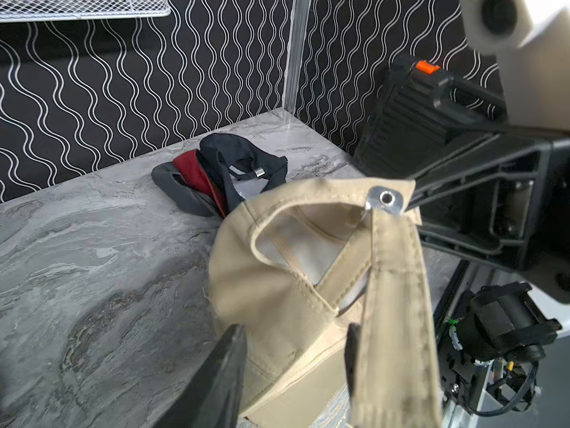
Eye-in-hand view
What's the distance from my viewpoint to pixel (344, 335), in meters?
approx. 0.165m
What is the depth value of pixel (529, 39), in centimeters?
approx. 10.9cm
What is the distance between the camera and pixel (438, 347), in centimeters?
approx. 40.6cm
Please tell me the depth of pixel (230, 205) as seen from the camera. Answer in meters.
approx. 0.434m
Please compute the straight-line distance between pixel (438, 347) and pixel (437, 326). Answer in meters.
approx. 0.039m
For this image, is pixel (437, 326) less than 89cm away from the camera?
yes
